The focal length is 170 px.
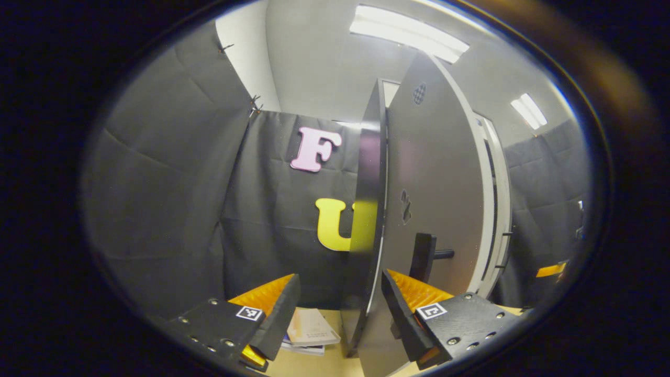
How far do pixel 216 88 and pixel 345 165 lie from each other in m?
1.002

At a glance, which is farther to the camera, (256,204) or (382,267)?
(256,204)

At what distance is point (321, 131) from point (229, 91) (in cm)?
73.5

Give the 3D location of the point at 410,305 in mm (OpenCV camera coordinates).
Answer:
(46, 81, 73)

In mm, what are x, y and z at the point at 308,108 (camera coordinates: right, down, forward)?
(-465, -1558, 2438)

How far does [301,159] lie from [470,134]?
1.005m

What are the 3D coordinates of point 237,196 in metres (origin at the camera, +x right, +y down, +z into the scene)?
(-0.588, 0.036, 0.872)

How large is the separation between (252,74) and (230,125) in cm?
97.0

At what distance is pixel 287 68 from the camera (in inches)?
60.71

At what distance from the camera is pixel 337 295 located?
85.5 centimetres

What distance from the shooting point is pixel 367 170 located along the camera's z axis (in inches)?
21.31

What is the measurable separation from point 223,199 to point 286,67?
2006mm

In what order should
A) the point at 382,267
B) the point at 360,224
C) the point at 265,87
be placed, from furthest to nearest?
the point at 265,87, the point at 360,224, the point at 382,267

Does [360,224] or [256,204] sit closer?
[360,224]

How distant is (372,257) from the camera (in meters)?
0.360

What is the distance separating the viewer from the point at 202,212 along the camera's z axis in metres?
0.624

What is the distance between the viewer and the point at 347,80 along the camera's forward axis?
69.28 inches

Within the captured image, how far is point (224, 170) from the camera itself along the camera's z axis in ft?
2.649

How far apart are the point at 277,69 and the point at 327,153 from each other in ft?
5.788

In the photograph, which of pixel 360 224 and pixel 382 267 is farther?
pixel 360 224

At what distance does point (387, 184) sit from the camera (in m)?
0.400

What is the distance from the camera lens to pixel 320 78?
1754mm

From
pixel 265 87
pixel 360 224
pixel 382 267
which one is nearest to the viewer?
pixel 382 267
